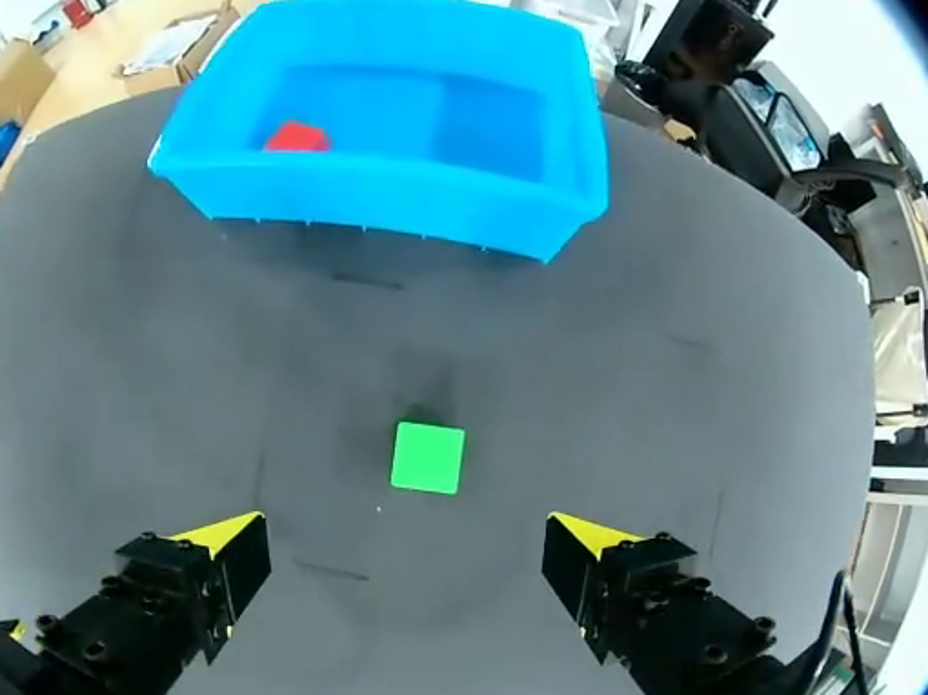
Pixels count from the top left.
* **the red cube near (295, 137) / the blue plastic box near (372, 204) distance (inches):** 2.7
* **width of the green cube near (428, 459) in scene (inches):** 1.1
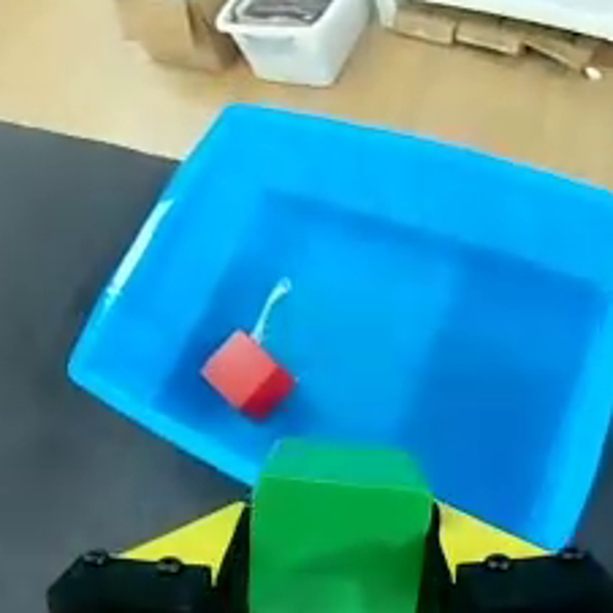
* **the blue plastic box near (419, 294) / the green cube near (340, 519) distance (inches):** 8.1
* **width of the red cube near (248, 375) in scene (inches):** 1.6
